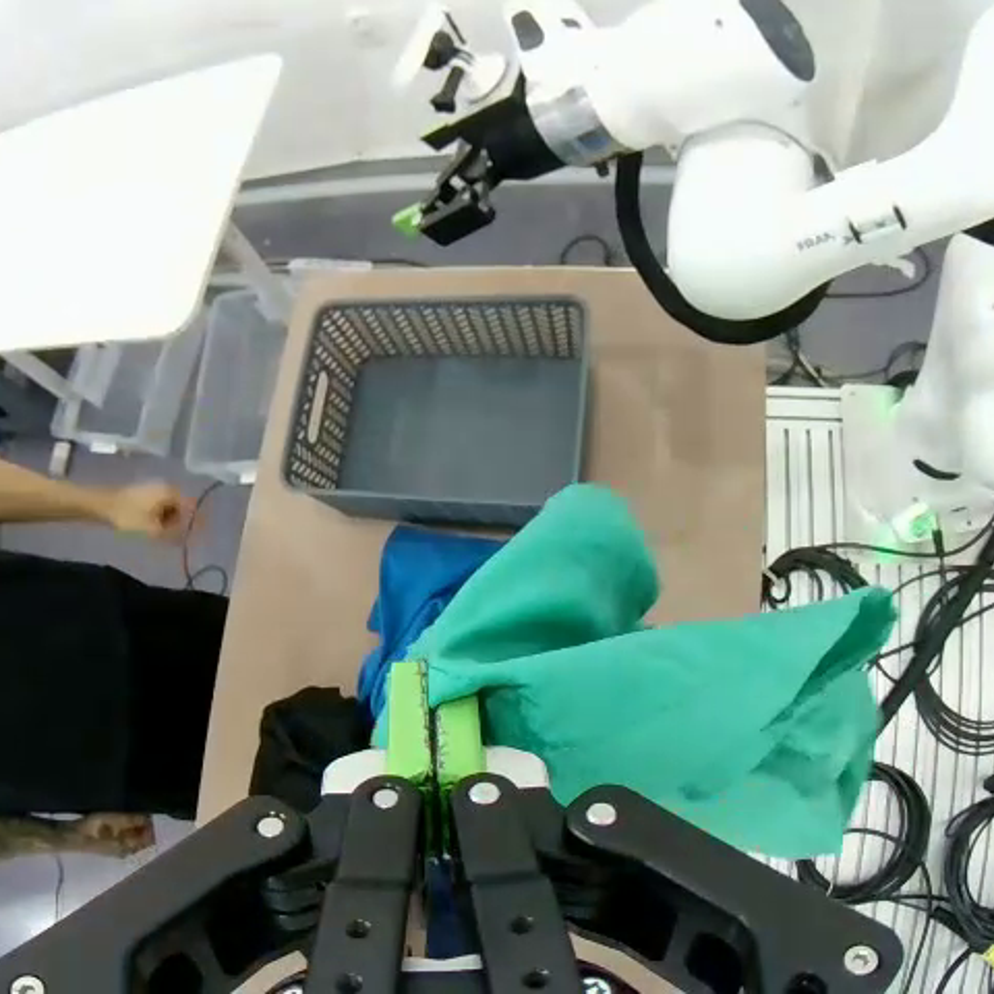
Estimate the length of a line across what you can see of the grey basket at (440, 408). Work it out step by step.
Actual size ≈ 31.9 cm
Opposite edges: (295, 411), (585, 411)
Apparent size = 585 − 295 = 290 px
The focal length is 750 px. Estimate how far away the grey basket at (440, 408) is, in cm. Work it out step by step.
Distance from the camera = focal length × actual size ÷ apparent size = 750 × 31.9 ÷ 290 = 82.5 cm
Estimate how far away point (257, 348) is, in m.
1.93
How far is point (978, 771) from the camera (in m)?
0.73
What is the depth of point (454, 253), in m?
2.03
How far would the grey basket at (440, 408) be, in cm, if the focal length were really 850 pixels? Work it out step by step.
Distance from the camera = focal length × actual size ÷ apparent size = 850 × 31.9 ÷ 290 = 93.5 cm
